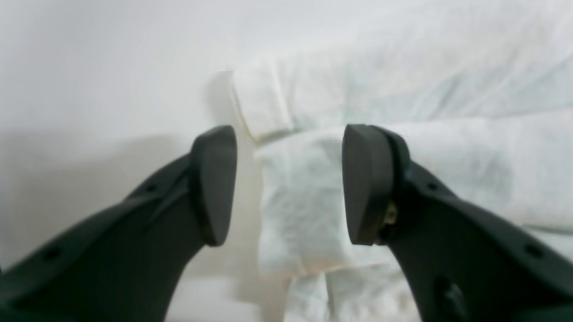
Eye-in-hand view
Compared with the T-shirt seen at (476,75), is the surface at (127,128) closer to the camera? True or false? False
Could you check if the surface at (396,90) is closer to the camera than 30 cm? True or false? True
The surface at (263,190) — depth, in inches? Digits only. 6.4
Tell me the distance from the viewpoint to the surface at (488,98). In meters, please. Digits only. 0.123
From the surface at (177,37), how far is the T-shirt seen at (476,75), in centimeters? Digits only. 15.5
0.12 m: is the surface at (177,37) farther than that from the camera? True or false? True
